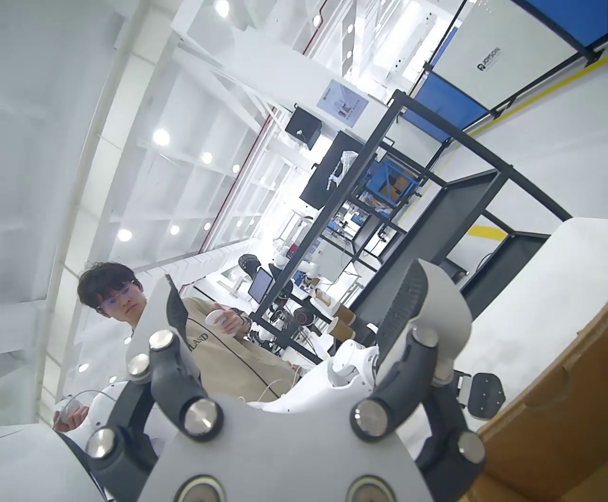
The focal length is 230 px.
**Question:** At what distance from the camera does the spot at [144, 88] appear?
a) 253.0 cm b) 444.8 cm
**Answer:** a

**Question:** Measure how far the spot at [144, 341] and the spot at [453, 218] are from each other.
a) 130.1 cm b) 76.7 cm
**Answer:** b

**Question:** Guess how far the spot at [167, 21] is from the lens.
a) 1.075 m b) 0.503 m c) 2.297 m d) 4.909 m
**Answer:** c

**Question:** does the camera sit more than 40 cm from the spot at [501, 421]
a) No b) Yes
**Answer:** a

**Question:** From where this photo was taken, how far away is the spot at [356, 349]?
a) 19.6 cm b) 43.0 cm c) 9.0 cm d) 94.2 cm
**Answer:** b

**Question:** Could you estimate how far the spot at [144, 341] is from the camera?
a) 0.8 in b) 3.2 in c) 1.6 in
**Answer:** b

